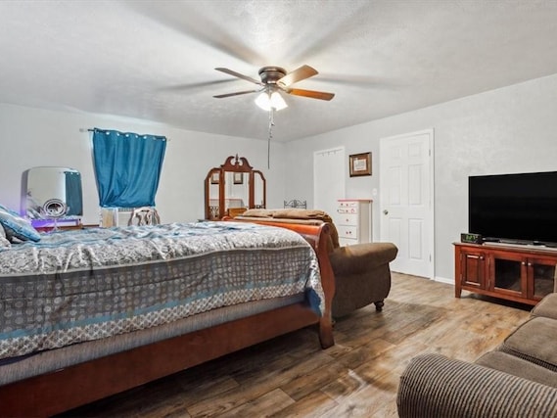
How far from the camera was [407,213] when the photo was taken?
4.36 metres

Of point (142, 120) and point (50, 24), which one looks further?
point (142, 120)

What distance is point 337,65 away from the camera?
285 cm

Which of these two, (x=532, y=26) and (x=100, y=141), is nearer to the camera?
(x=532, y=26)

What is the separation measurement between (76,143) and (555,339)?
17.9 ft

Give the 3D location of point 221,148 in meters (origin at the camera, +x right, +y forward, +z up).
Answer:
(-1.09, 5.82, 1.18)

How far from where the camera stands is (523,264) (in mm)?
2808

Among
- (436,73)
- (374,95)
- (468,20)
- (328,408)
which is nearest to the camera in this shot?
(328,408)

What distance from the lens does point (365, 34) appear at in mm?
2311

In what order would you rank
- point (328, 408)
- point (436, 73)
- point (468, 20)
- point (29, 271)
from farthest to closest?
point (436, 73) > point (468, 20) > point (328, 408) > point (29, 271)

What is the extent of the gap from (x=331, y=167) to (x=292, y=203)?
4.13 ft

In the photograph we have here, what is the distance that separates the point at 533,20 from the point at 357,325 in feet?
8.88

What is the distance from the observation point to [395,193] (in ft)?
14.8

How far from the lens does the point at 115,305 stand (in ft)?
4.68

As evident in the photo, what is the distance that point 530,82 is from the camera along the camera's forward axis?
3140 millimetres

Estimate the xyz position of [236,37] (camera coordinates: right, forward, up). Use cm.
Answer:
(-33, 238, 136)

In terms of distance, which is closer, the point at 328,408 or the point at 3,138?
the point at 328,408

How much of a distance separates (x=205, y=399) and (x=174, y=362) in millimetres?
278

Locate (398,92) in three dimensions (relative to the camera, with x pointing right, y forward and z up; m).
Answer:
(1.45, 3.52, 1.40)

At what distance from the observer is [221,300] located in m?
1.75

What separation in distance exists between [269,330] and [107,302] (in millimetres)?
999

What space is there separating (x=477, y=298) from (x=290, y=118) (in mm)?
3476

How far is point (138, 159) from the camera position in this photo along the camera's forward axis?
4852mm
